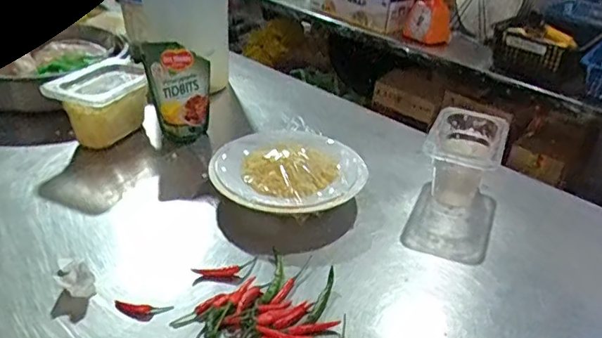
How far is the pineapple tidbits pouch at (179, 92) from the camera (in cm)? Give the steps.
Opposite edges: (175, 42), (175, 142)
True size ≈ 16.2 cm
Size in pixels = 142 − 42 = 100 px
Focal length ≈ 530 px
Distance from the camera = focal length × true size ÷ size in pixels = 530 × 16.2 ÷ 100 = 85.9 cm
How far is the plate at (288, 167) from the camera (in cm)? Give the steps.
Opposite edges: (208, 172), (369, 172)
True size ≈ 23.7 cm
Size in pixels = 369 − 208 = 161 px
Distance from the camera = focal length × true size ÷ size in pixels = 530 × 23.7 ÷ 161 = 78.0 cm
